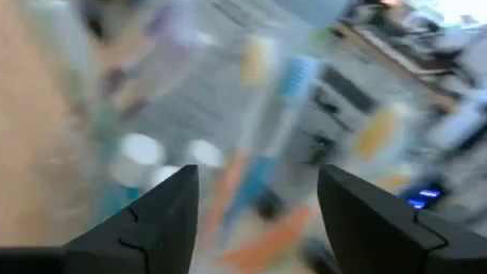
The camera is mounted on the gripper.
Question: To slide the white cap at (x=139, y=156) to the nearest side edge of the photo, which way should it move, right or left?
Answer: Left

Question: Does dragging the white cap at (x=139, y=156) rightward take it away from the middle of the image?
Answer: No

